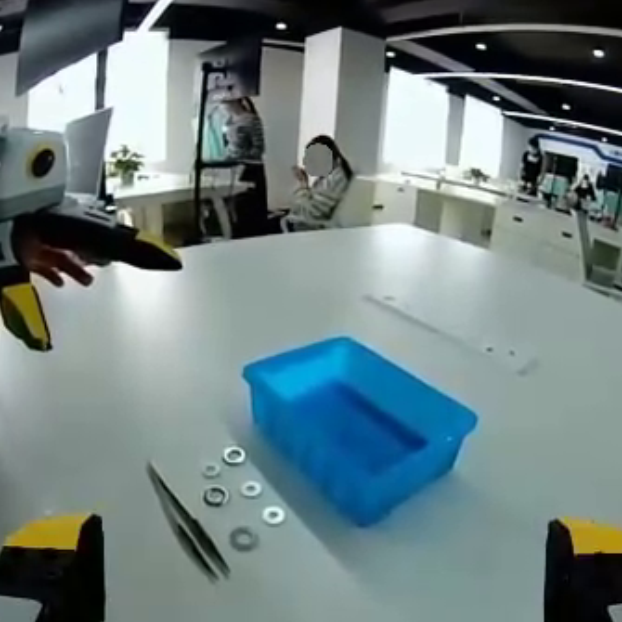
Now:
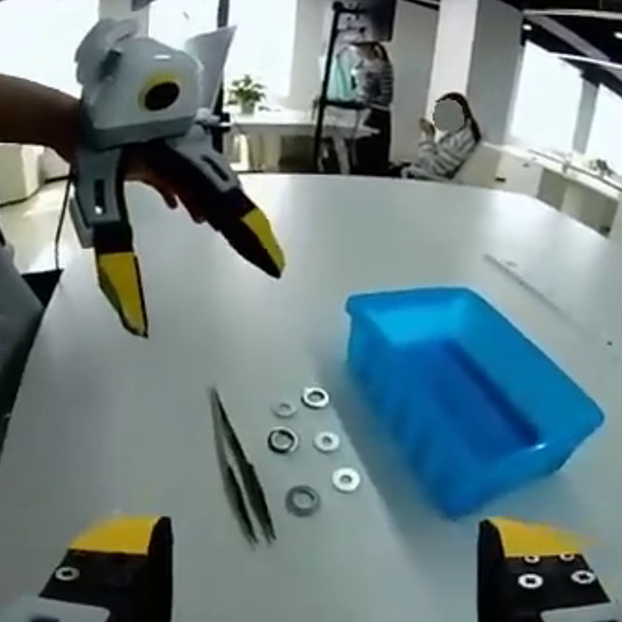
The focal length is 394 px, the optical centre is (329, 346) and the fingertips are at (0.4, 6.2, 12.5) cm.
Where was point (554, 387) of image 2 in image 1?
[432, 403]
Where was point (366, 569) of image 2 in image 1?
[306, 580]
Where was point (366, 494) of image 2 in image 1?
[292, 523]
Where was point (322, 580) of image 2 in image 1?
[273, 596]
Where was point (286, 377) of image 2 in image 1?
[207, 444]
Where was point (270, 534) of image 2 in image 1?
[225, 570]
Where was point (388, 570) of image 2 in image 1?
[322, 582]
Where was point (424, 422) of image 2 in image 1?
[326, 456]
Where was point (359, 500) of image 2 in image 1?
[287, 529]
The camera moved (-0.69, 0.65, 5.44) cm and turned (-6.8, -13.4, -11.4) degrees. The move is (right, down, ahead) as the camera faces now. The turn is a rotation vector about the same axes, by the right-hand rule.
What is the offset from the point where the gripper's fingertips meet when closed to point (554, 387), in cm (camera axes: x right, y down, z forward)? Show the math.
Same point in image 1: (432, 403)
Lens distortion: too large to triangulate
Depth ≈ 24.4 cm
Right of the camera ≈ 15.9 cm
Down from the camera ≈ 2.9 cm
From the fingertips = (right, down, depth) − fingertips = (15.9, 2.9, 24.4) − (0.4, 6.2, 12.5) = (15.5, -3.3, 11.9) cm
Between the fingers? no
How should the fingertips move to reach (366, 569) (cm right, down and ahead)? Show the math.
Same point in image 1: (306, 580)
Lens distortion: too large to triangulate
Depth ≈ 17.5 cm
Right of the camera ≈ 1.9 cm
Down from the camera ≈ 11.2 cm
From the fingertips = (right, down, depth) − fingertips = (1.9, 11.2, 17.5) − (0.4, 6.2, 12.5) = (1.5, 5.0, 5.0) cm
Between the fingers? no
